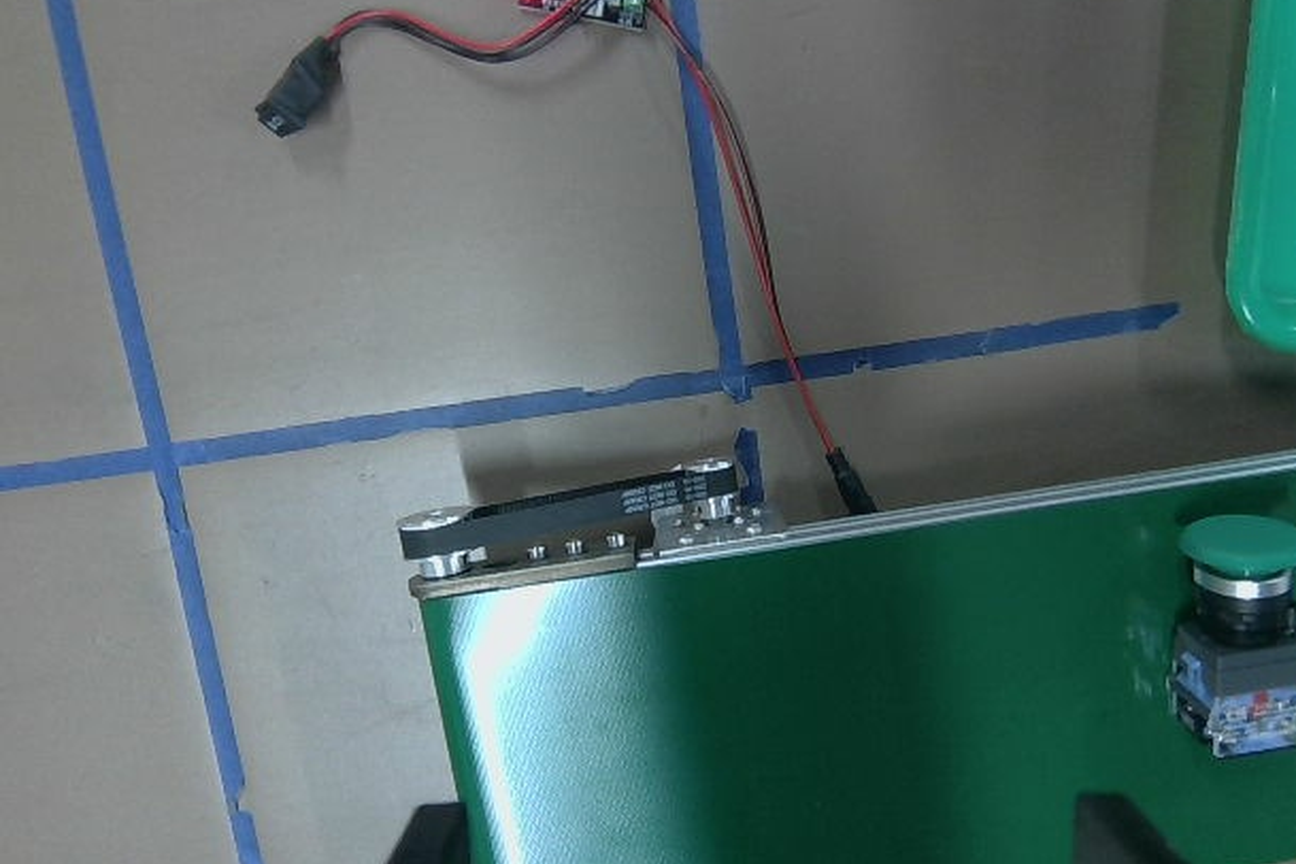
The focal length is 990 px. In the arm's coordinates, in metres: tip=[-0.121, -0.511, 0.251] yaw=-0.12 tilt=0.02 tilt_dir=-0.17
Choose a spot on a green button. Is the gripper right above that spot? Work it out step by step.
Green button: at (1237, 545)
Spot straight below the gripper: (713, 571)
Error right in the picture ≈ 0.177 m
Error up in the picture ≈ 0.006 m
Picture right, in the arm's axes = (cos(yaw), sin(yaw)) = (cos(-0.12), sin(-0.12)) = (0.993, -0.120)
Picture up, in the arm's axes = (-sin(yaw), cos(yaw)) = (0.120, 0.993)
Move = error right · picture right + error up · picture up = 0.177 · (0.993, -0.120) + 0.006 · (0.120, 0.993) = (0.176, -0.015) m
New position = tip + move = (-0.121, -0.511) + (0.176, -0.015) = (0.055, -0.526) m
Distance to move = √(0.176² + (-0.015)²) = 0.177 m
Lined up (within 0.02 m)? 0.177 ≥ 0.02, so no
